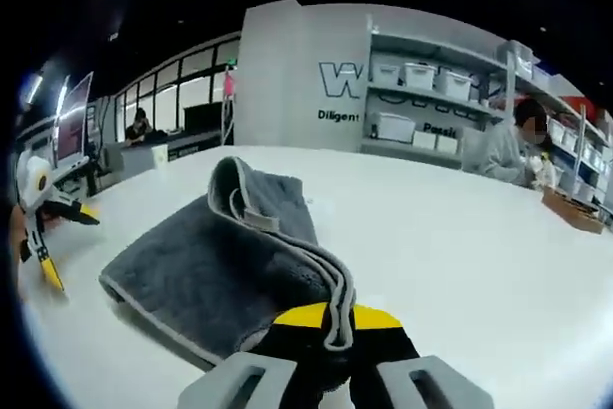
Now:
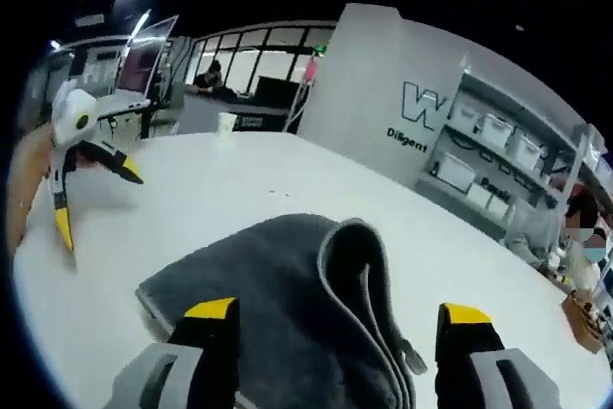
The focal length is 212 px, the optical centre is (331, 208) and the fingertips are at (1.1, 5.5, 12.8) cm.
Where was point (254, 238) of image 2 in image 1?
[186, 212]
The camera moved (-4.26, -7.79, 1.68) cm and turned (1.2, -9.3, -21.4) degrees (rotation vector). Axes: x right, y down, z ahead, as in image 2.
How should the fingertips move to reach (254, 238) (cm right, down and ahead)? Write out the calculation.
In image 1: (186, 212)
Lens distortion: too large to triangulate
Depth by eye ~ 21.3 cm
Right of the camera ~ -8.2 cm
Down from the camera ~ 3.2 cm
From the fingertips = (right, down, depth) - fingertips = (-8.2, 3.2, 21.3) - (1.1, 5.5, 12.8) = (-9.3, -2.3, 8.5) cm
If I closed now, would that point be between the fingertips? no
